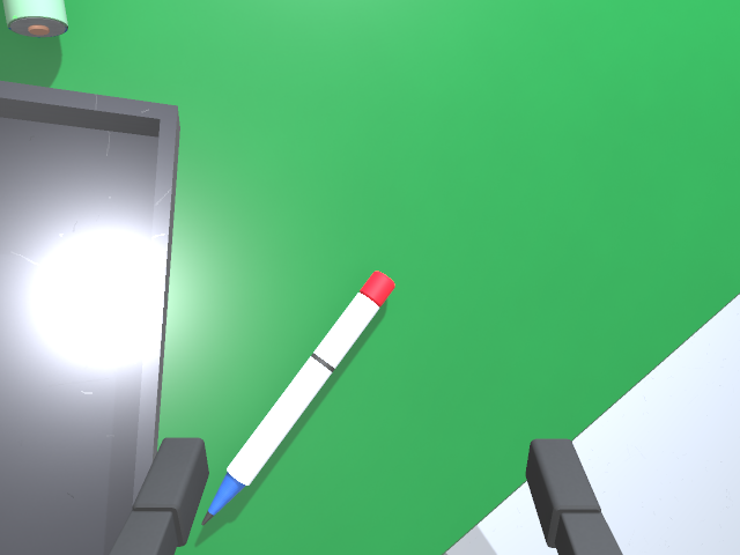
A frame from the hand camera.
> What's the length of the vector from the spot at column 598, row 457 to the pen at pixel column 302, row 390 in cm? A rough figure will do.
103 centimetres
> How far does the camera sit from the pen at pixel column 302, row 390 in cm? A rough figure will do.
23 centimetres
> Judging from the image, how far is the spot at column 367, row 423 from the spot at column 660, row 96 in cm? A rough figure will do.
21 centimetres
